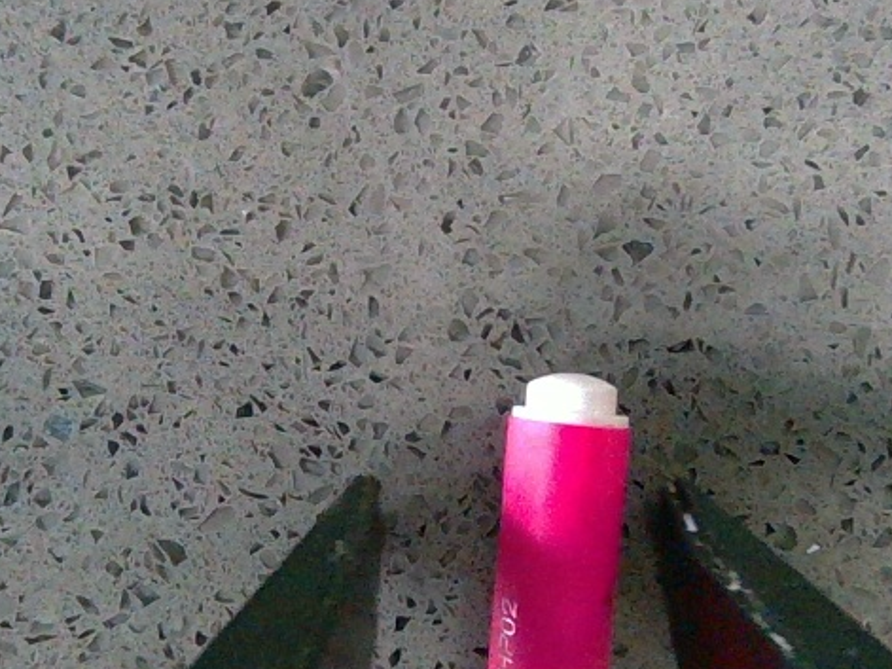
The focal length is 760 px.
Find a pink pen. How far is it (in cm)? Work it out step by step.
Position in the image: (559, 592)
Endpoints: (496, 574), (615, 584)
Apparent size = sqrt((615 - 496)^2 + (584 - 574)^2) = 119 px
Actual size ≈ 1.4 cm
Distance from the camera = focal length * actual size / apparent size = 760 * 1.4 / 119 = 8.9 cm
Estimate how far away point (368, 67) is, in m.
0.10
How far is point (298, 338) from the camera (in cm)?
10.4
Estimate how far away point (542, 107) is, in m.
0.10
